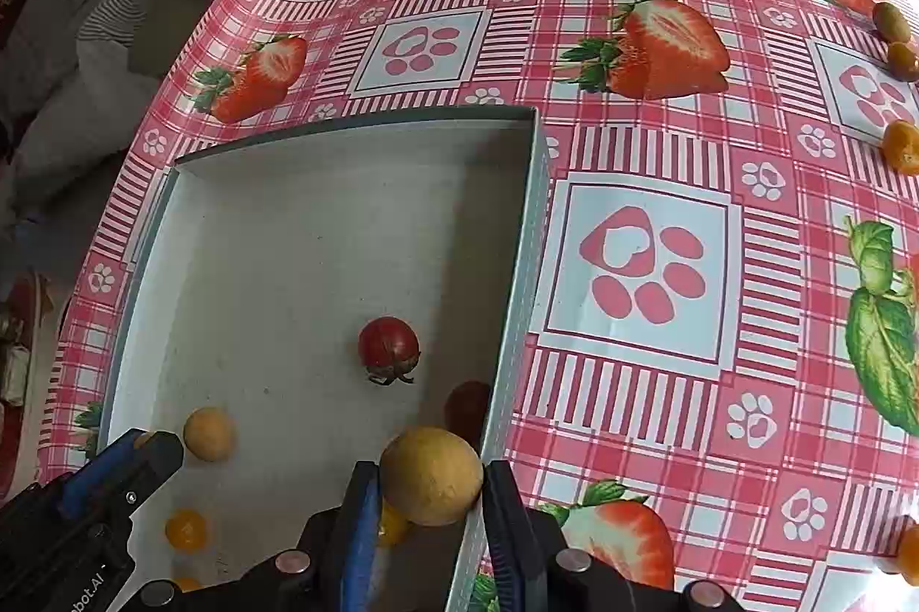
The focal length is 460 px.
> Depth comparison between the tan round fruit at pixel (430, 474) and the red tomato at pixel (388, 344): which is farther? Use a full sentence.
Of the pair the tan round fruit at pixel (430, 474) and the red tomato at pixel (388, 344), the one farther out is the red tomato.
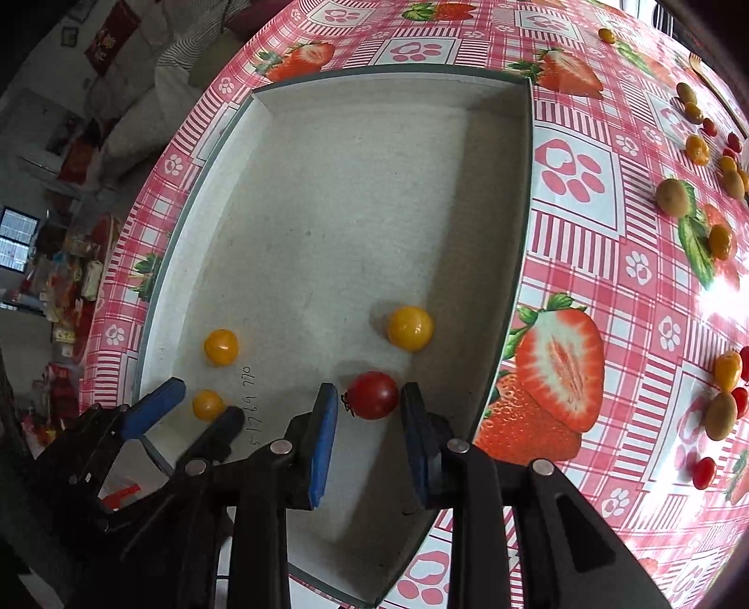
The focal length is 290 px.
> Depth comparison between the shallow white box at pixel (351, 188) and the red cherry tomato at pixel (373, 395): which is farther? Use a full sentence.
Of the pair the shallow white box at pixel (351, 188) and the red cherry tomato at pixel (373, 395), the one farther out is the shallow white box.
